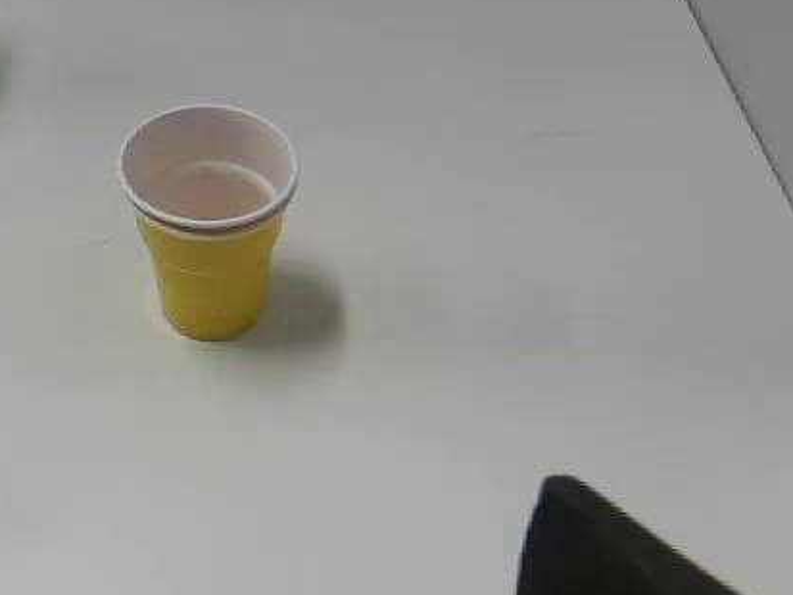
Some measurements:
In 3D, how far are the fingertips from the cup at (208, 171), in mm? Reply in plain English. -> Straight-line range from the fingertips to the cup at (208, 171): 301 mm.
